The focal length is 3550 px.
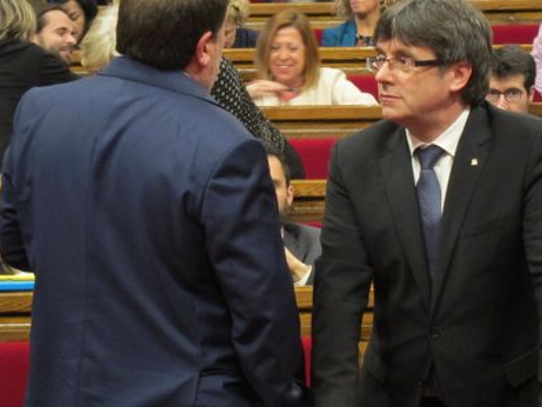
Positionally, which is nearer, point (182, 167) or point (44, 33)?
point (182, 167)

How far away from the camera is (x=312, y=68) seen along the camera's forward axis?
37.3 feet

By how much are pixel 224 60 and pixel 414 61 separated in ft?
5.91

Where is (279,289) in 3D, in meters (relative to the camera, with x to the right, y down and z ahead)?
(0.01, 0.12, 4.87)

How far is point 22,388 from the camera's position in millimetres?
6442

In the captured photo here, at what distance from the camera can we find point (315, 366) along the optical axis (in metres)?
5.20

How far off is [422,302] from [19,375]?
1.37m

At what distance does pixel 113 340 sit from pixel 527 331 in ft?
2.40

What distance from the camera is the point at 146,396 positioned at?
4.87 metres

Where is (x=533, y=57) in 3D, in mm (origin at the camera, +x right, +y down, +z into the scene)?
(830, -463, 11238)

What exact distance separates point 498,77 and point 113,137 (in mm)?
5118

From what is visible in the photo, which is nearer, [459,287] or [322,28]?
[459,287]

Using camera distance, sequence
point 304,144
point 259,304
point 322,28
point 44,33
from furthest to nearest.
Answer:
point 322,28
point 44,33
point 304,144
point 259,304

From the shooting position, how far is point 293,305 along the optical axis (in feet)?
16.3

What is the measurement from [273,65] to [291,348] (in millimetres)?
6407

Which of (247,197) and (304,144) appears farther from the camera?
(304,144)

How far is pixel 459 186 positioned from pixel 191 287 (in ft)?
1.84

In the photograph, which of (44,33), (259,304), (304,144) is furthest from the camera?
(44,33)

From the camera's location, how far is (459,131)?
5.39 m

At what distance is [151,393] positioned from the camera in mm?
4863

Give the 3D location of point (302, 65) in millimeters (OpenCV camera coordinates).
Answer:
(101, -440, 11335)

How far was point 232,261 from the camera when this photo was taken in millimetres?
4806

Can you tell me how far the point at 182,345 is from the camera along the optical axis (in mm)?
4874
